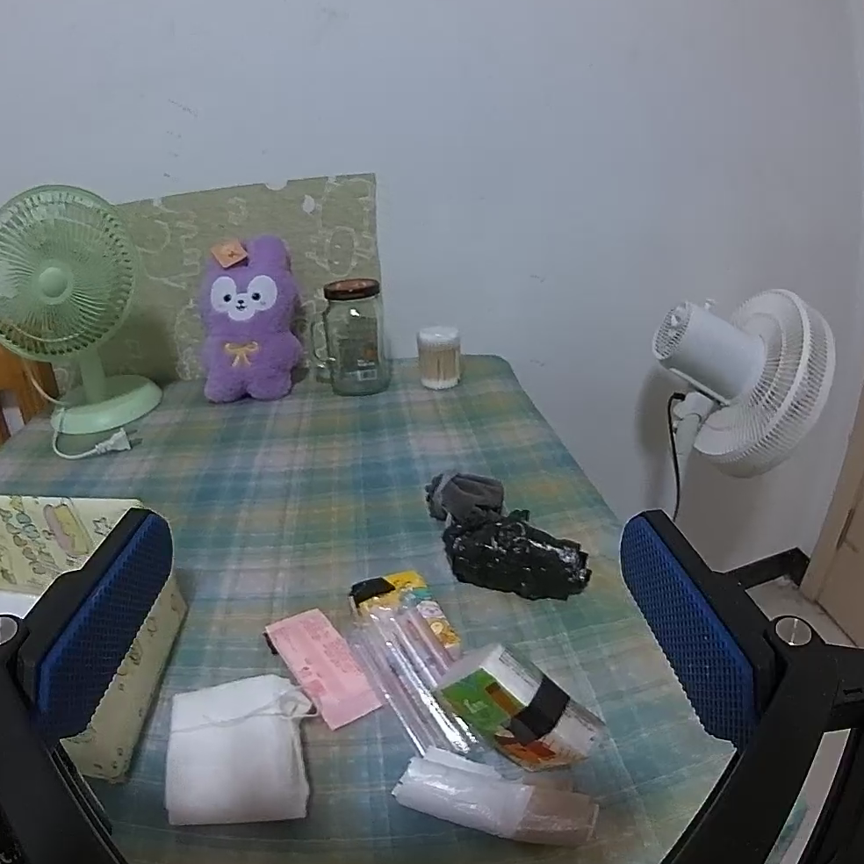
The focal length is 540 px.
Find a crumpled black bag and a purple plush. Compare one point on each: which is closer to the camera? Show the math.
Crumpled black bag: pixel (513, 555), depth ≈ 34.2 cm
Purple plush: pixel (248, 322), depth ≈ 68.2 cm
Comparison: 34.2 < 68.2
Closer to the camera: crumpled black bag
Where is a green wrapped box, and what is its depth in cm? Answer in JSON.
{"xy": [520, 707], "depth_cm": 19.5}
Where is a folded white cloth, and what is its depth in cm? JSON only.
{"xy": [232, 752], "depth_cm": 20.8}
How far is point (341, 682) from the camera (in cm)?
27.2
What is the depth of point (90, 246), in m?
0.554
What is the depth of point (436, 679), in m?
0.243
